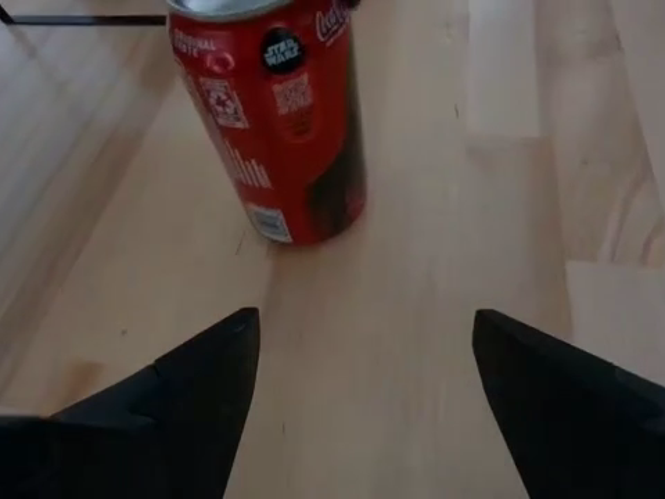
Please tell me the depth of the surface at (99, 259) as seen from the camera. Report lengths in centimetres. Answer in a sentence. Measured from the camera, the surface at (99, 259) is 24.4 cm away.
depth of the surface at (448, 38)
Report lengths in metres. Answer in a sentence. In camera coordinates, the surface at (448, 38) has a depth of 0.306 m.
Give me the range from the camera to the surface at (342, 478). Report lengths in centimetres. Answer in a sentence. The surface at (342, 478) lies at roughly 17.0 cm from the camera.
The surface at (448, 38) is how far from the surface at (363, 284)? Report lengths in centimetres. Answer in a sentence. The 3D distance between the surface at (363, 284) and the surface at (448, 38) comes to 19.6 cm.
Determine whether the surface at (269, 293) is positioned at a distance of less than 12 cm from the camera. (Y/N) N
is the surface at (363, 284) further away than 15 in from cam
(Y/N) N
